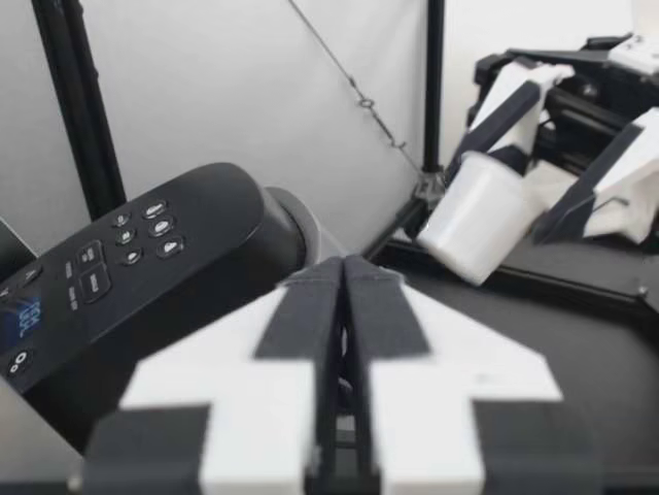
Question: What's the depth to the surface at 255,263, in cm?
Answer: It's roughly 21.6 centimeters from the lens.

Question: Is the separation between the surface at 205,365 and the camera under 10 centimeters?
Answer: Yes

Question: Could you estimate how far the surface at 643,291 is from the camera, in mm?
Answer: It's about 677 millimeters away.

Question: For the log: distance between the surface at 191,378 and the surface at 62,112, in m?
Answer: approx 0.397 meters

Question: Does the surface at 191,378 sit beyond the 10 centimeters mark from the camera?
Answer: No

